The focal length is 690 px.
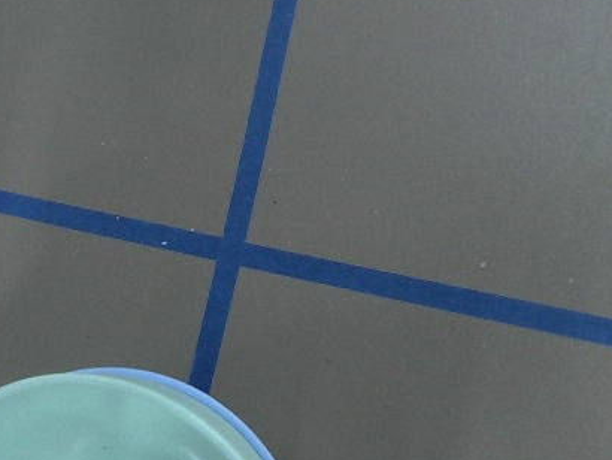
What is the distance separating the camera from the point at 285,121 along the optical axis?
0.961 feet

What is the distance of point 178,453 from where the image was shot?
260mm

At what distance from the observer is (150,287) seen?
0.936ft

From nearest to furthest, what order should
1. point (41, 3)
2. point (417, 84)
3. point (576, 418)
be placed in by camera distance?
point (576, 418), point (417, 84), point (41, 3)

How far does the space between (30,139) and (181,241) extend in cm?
8.5

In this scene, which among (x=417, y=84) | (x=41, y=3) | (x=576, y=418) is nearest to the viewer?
(x=576, y=418)

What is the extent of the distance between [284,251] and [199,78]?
8.5 centimetres

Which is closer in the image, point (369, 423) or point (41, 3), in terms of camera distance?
point (369, 423)

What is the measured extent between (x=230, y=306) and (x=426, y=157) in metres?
0.100

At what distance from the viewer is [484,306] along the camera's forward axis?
0.274 meters

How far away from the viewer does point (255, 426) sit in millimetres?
273

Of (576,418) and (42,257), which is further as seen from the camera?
(42,257)

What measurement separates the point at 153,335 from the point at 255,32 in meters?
0.137

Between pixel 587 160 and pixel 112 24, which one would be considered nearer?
pixel 587 160

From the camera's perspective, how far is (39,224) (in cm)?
29.4

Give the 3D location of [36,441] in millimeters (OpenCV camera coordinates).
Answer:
(-98, 77, 240)

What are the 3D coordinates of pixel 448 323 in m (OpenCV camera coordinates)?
(0.055, 0.037, 0.274)

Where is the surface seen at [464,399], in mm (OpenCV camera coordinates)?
(61, 65, 268)

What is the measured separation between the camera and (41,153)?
0.299m

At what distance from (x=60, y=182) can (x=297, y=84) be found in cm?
11.2

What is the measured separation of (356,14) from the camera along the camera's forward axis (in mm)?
298

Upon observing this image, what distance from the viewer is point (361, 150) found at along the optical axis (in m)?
0.288
